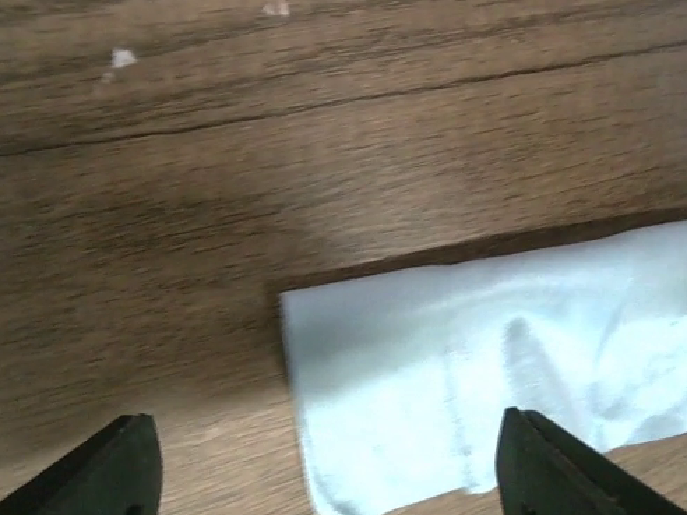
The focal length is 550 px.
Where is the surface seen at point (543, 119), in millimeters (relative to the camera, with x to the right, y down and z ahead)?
(51, -35, 139)

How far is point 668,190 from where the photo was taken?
0.512 feet

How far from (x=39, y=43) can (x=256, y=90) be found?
43 mm

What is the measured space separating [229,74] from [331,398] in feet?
0.26

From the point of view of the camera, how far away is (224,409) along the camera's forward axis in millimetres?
127

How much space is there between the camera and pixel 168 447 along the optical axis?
124 millimetres

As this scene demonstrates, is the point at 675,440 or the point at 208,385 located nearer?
the point at 208,385

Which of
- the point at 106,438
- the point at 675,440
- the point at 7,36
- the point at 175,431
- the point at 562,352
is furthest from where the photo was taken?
the point at 675,440

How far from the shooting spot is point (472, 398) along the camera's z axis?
14.4 centimetres

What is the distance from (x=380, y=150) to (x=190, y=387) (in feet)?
0.23

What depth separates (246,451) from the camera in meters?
0.13

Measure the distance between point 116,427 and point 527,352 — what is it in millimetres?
104

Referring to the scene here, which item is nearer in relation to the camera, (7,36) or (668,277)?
(7,36)

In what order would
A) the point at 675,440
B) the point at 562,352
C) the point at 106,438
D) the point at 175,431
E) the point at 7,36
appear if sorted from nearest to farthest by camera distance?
1. the point at 106,438
2. the point at 7,36
3. the point at 175,431
4. the point at 562,352
5. the point at 675,440

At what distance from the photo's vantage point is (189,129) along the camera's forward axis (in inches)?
4.47

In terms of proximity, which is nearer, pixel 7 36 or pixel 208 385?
pixel 7 36

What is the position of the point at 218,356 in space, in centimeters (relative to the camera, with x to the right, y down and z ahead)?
(-2.8, 2.3, 12.4)

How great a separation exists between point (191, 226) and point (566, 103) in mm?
99

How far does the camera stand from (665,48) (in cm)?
14.7

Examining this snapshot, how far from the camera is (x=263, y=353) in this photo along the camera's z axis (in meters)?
0.13

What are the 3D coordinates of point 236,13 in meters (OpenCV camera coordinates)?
(-0.022, -0.051, 0.112)

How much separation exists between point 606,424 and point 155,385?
125 mm

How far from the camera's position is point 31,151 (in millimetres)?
105
